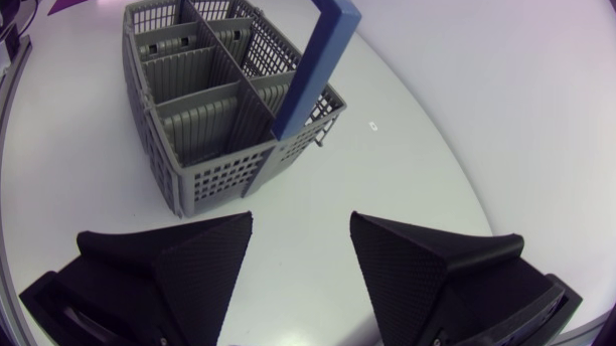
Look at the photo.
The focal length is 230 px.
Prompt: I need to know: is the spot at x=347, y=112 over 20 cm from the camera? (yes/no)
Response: yes

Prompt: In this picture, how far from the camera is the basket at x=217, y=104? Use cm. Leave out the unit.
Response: 16.0

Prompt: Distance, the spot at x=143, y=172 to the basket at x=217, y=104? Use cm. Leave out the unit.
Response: 12.3

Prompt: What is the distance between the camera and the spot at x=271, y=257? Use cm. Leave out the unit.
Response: 22.4

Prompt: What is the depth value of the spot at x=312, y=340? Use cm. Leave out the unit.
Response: 19.8

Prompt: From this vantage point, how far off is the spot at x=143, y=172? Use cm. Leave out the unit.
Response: 19.6

